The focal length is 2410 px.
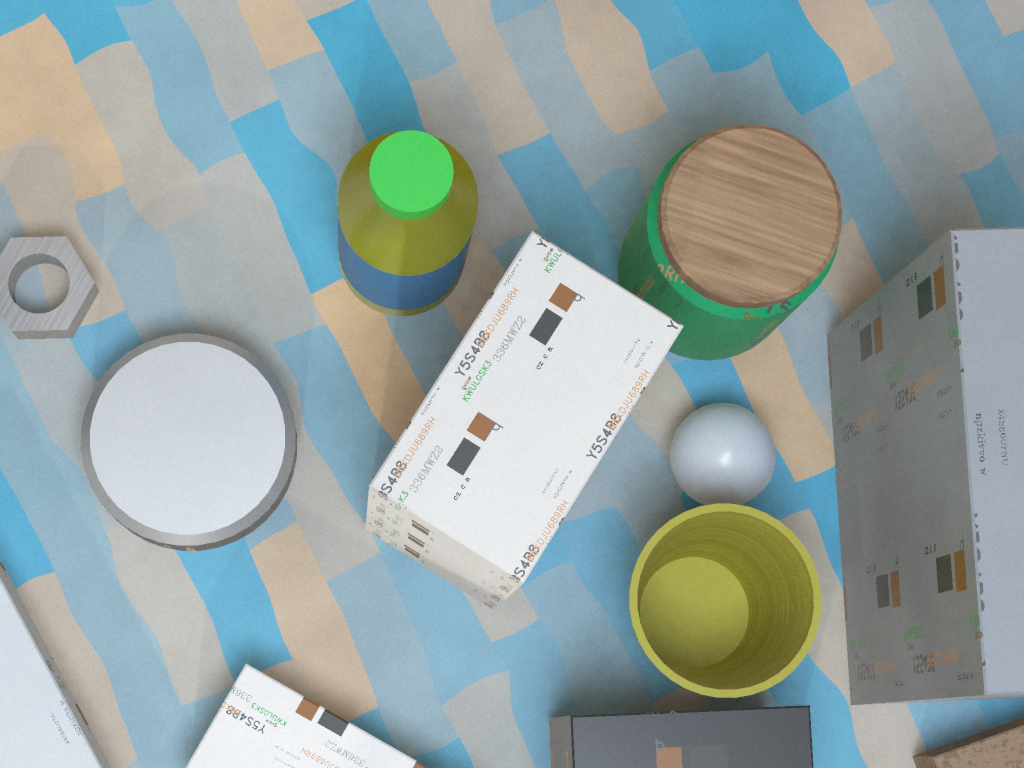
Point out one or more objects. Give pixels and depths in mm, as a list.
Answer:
- ball (722, 455): 960 mm
- can (189, 442): 954 mm

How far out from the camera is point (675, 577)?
0.99 metres

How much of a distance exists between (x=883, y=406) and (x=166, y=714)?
0.31 metres

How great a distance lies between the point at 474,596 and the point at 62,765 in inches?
6.95

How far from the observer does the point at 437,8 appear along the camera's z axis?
1024mm

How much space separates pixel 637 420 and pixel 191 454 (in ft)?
0.61

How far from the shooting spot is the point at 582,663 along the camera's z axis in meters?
0.99

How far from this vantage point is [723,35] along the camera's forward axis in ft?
3.38

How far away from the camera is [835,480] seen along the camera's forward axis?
100.5 centimetres

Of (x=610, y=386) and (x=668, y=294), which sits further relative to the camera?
(x=668, y=294)

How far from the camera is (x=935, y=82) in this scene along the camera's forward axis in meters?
1.03

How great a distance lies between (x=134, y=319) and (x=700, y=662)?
0.27m

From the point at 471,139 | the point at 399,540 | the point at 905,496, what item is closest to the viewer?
the point at 905,496

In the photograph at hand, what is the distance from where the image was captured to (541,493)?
0.82m

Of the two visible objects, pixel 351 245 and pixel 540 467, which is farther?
pixel 351 245

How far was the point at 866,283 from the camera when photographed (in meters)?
1.02

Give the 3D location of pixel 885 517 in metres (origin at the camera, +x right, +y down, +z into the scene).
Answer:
(0.142, 0.051, 0.916)

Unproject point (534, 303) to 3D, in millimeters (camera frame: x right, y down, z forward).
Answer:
(8, -28, 833)
